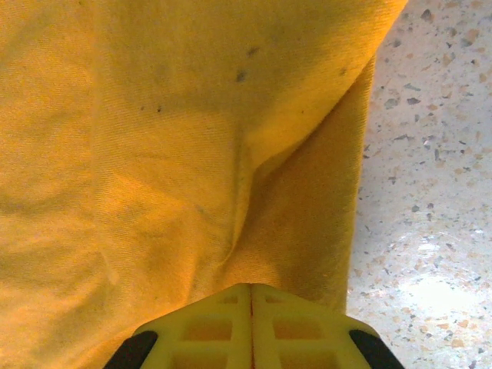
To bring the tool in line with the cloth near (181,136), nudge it left.
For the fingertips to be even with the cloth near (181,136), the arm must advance 27mm.
